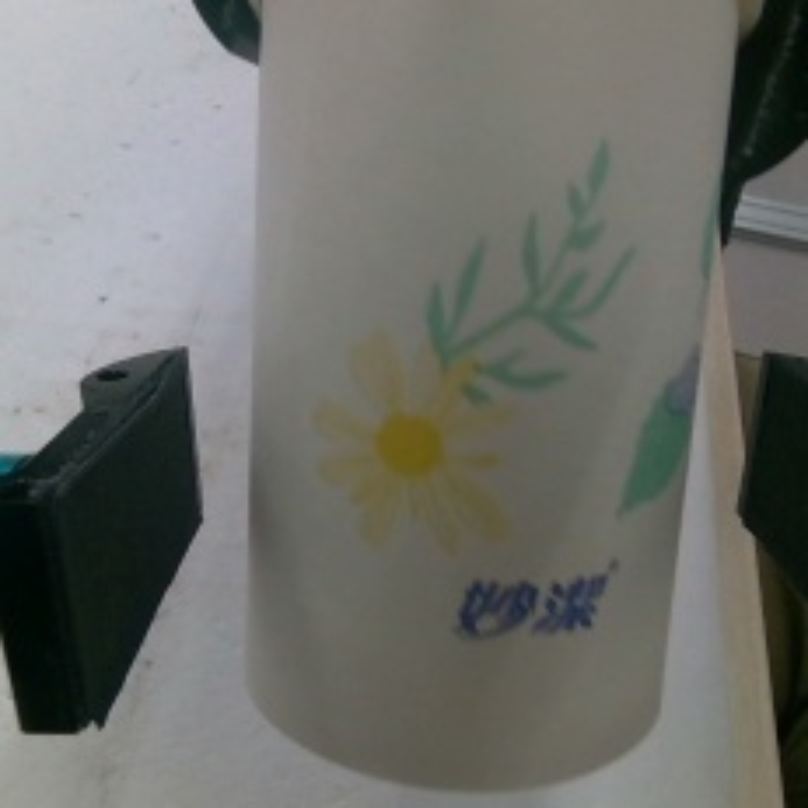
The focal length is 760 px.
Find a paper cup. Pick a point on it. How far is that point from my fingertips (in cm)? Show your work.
Where the fingertips would meet: at (467, 438), depth ≈ 11.4 cm
Paper cup: at (491, 134), depth ≈ 7.4 cm
Forward = object depth - fingertip depth = 7.4 - 11.4 = -4.0 cm
Right of the fingertips ≈ -0.1 cm
Down from the fingertips ≈ -3.2 cm
Total distance = √(forward² + right² + down²) = √((-4.0)² + (-0.1)² + (-3.2)²) = 5.1 cm
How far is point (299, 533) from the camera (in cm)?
8.9
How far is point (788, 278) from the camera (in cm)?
109.8
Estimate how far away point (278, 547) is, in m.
0.092
